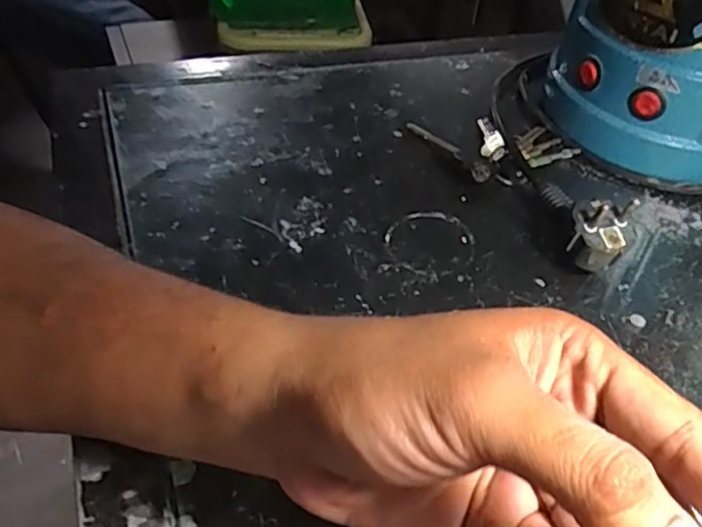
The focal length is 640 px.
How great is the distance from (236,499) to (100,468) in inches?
2.27

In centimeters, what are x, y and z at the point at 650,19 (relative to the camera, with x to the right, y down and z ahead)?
(18.1, -14.7, 37.8)

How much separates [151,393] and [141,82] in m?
0.342

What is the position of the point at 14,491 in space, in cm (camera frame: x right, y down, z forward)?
(-53.3, 36.6, 107.3)

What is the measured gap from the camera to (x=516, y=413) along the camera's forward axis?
0.144m

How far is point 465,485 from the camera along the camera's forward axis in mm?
187

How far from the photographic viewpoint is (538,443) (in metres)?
0.139

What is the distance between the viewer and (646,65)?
1.263 feet

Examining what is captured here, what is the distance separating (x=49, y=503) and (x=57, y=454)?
0.080 m

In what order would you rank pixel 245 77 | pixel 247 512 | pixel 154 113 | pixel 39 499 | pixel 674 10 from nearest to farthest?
pixel 247 512 → pixel 674 10 → pixel 154 113 → pixel 245 77 → pixel 39 499

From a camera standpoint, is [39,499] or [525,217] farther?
[39,499]

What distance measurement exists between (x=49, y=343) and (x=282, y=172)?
0.714 ft

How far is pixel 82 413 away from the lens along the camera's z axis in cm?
23.5

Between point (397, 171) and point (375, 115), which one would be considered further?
point (375, 115)

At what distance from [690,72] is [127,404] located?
35.9 cm

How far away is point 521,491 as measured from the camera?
18.2cm

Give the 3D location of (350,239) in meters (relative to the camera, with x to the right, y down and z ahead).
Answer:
(0.001, -0.013, 0.371)

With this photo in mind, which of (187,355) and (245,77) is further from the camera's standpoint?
(245,77)

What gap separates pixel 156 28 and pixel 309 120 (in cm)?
67.2

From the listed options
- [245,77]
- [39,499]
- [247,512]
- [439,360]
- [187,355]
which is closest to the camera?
[439,360]

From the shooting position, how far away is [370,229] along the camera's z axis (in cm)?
37.8

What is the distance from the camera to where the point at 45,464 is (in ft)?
3.594

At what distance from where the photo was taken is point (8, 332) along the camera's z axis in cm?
24.0
